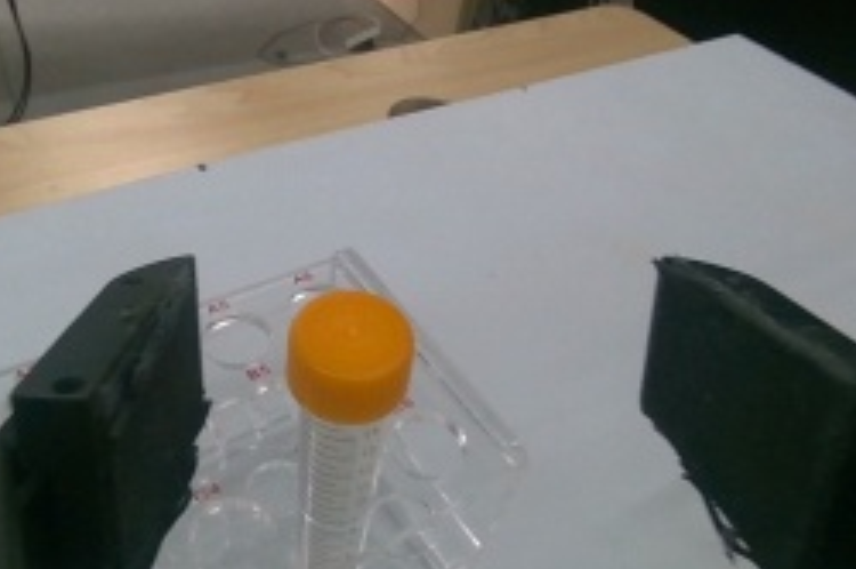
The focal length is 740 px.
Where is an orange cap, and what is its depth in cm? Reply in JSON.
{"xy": [350, 341], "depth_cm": 11.8}
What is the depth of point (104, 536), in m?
0.072
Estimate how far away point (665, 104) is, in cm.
43.3
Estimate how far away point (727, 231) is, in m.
0.350
